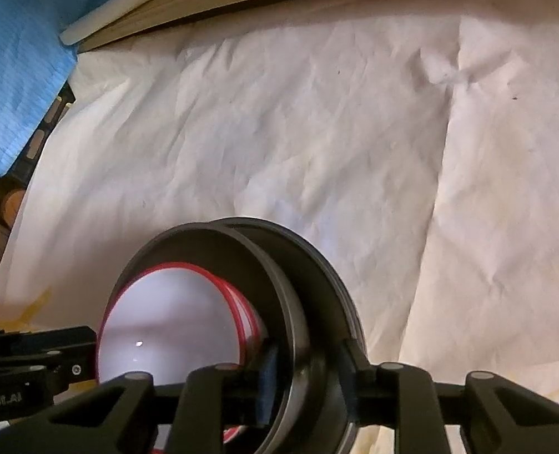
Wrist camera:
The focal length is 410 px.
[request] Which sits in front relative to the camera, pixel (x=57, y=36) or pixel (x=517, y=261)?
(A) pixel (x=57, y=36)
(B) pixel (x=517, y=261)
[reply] (B)
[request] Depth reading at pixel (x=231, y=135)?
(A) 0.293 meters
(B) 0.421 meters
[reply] (A)
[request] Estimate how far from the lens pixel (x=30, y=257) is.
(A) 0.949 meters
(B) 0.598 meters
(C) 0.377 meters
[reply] (C)
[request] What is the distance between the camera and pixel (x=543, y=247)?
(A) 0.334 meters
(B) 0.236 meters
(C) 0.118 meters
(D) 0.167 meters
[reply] (D)
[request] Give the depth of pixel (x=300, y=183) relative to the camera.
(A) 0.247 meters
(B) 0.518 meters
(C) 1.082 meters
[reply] (A)
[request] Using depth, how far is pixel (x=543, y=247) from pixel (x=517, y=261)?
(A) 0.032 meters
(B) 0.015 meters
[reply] (B)
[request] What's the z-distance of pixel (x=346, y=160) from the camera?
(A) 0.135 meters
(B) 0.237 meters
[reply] (B)
